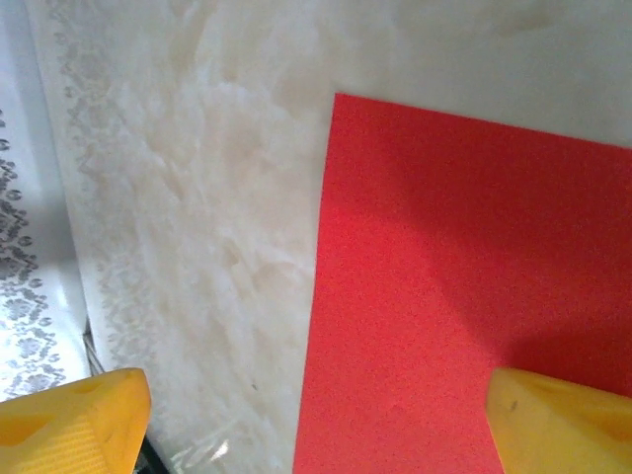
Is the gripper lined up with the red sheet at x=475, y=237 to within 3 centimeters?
no

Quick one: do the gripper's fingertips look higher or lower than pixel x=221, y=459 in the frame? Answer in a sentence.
In the frame, the gripper's fingertips appear higher than pixel x=221, y=459.

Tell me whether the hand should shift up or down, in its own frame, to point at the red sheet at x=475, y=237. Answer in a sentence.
Move up.

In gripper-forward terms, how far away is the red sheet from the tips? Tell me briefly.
Looks like 1.6 centimeters.

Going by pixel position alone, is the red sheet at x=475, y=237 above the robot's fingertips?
Yes.

